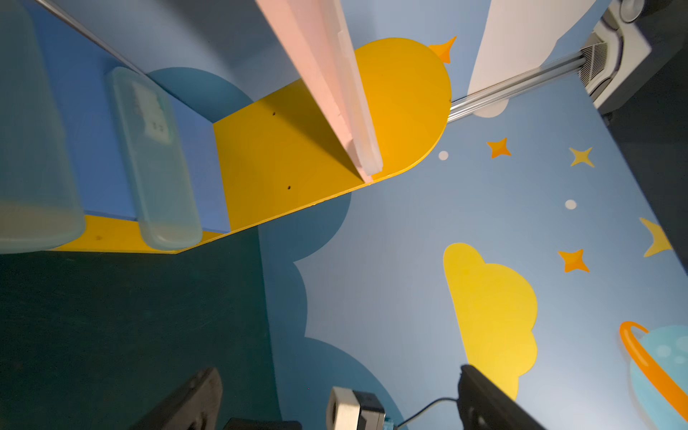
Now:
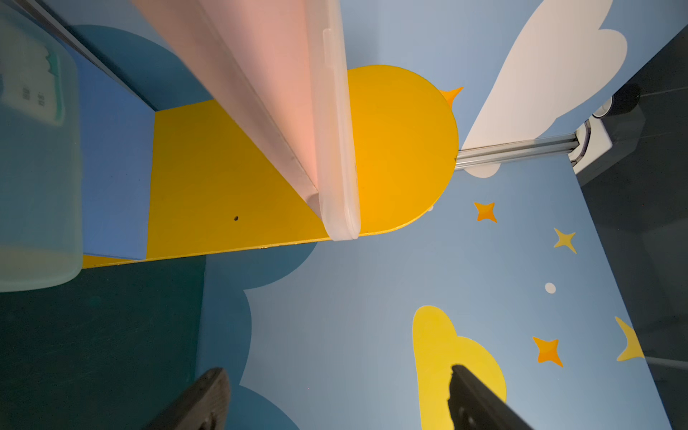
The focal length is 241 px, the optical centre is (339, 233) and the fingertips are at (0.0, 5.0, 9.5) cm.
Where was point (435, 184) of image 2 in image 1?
[437, 121]
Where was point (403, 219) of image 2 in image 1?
[416, 157]
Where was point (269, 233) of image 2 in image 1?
[316, 191]
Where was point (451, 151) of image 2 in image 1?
[445, 94]
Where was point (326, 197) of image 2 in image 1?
[357, 140]
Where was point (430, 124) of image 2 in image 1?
[425, 77]
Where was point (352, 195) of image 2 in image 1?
[373, 138]
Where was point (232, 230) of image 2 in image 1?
[287, 196]
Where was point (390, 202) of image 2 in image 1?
[403, 145]
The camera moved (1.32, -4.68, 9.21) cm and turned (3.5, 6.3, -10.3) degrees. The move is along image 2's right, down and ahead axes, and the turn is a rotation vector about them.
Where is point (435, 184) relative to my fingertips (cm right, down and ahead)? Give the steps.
In image 1: (437, 121)
Lens distortion: small, but non-square pixels can throw off triangulation
Depth by eye ≈ 26.3 cm
Right of the camera ≈ 10.6 cm
Down from the camera ≈ -5.0 cm
Offset = (right, down, depth) - fingertips = (10.6, -5.0, 26.3) - (0.0, 5.0, 9.5) = (10.6, -10.0, 16.8) cm
Would closing now pinch that exact spot? no
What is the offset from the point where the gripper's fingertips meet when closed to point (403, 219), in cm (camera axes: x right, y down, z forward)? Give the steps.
In image 1: (416, 157)
Lens distortion: small, but non-square pixels can throw off triangulation
Depth by eye ≈ 26.6 cm
Right of the camera = (x - centre x) * depth / focal length = (403 - 339) * 26.6 / 241 = 7.1 cm
Down from the camera = (y - centre y) * depth / focal length = (219 - 233) * 26.6 / 241 = -1.5 cm
Offset = (right, down, depth) - fingertips = (7.1, -1.5, 26.6) - (0.0, 5.0, 9.5) = (7.1, -6.5, 17.1) cm
Would closing now pinch that exact spot? no
